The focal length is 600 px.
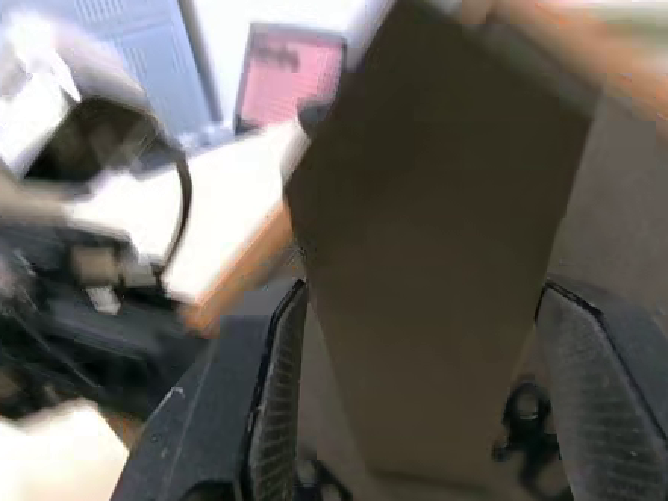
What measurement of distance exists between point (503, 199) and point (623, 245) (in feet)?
0.158

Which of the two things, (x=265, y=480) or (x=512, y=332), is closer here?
(x=265, y=480)

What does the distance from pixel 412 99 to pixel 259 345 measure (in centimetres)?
4.3

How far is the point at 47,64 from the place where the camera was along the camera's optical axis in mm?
165

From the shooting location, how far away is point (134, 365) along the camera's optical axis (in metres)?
0.141

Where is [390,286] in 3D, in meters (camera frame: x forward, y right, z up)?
(0.101, 0.010, -0.006)

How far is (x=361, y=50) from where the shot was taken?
0.288 feet

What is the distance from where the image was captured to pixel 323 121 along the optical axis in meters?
0.082

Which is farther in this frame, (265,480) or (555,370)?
(555,370)

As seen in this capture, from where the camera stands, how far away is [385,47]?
8.0 cm

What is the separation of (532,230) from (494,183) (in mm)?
10

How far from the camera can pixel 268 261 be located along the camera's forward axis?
14.6 centimetres

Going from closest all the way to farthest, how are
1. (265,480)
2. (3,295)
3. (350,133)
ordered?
(265,480) < (350,133) < (3,295)

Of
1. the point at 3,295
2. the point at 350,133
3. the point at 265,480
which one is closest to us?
the point at 265,480

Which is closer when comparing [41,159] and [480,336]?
[480,336]

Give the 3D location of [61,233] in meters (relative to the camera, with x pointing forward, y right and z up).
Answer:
(0.175, -0.078, 0.005)

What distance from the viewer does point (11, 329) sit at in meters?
0.158

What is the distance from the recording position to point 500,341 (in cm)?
10.0

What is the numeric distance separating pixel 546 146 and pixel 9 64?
0.154 meters

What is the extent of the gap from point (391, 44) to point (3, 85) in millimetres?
138

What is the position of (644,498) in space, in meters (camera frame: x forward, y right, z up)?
(0.061, 0.032, -0.026)

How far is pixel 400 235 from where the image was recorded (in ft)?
0.306
